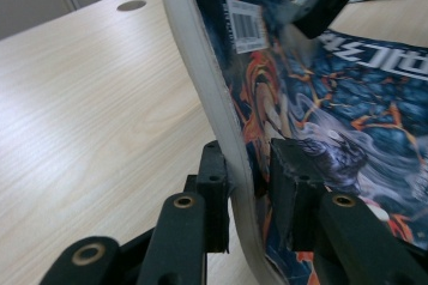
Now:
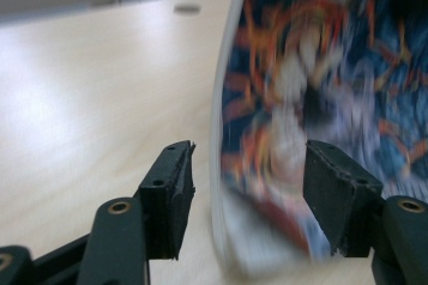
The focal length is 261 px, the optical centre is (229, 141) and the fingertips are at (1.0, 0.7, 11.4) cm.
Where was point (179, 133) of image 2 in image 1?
[128, 144]
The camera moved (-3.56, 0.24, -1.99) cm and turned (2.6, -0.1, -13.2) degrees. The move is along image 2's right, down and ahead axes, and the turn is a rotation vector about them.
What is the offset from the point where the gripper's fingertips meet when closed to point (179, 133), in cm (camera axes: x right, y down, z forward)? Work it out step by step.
In image 1: (128, 144)
Lens distortion: small
With the camera's turn undone = (128, 144) rotated by (-2.6, 0.1, 13.2) degrees = (129, 133)
Parallax in x = 129 − 179 = -50 px
Pixels from centre = 129 − 229 = -100 px
Depth = (focal length × move right − pixels from centre × move ahead) ÷ parallax = (261 × (-3.56) − (-100) × (-1.99)) ÷ (-50) = (-929.16 − 199) ÷ (-50) = -1128.16 ÷ (-50) = 22.6 cm
Right of the camera = (x − centre x) × depth ÷ focal length = (179 − 229) × 22.6 ÷ 261 = -4.3 cm
Down from the camera = (y − centre y) × depth ÷ focal length = (133 − 141) × 22.6 ÷ 261 = -0.7 cm
From the fingertips = (right, down, depth) − fingertips = (-4.3, -0.7, 22.6) − (1.0, 0.7, 11.4) = (-5.3, -1.4, 11.2) cm
Between the fingers? no
